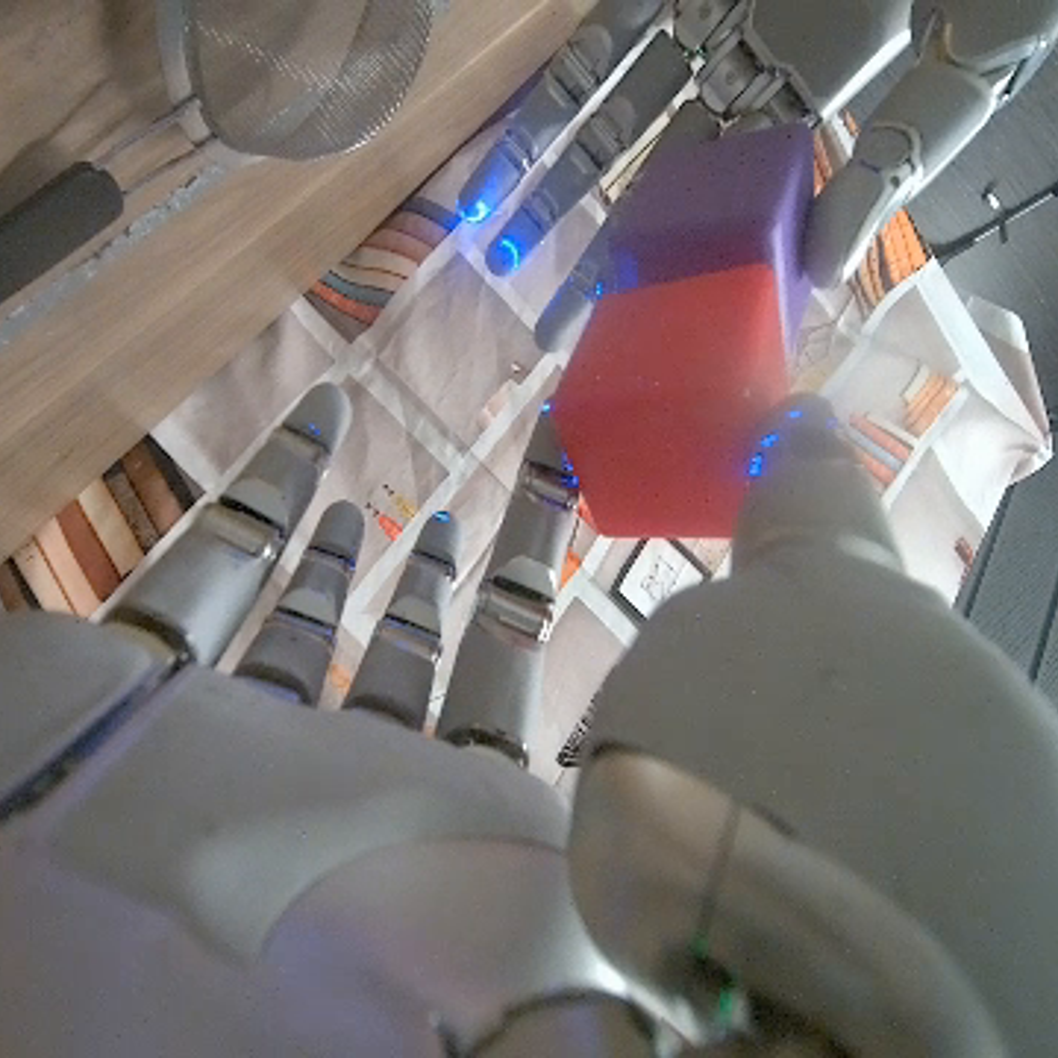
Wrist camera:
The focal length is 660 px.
Find the true width of the red block. (in cm) -> 4.3
How far away from the viewer does the red block sit (cm)? -> 12.3
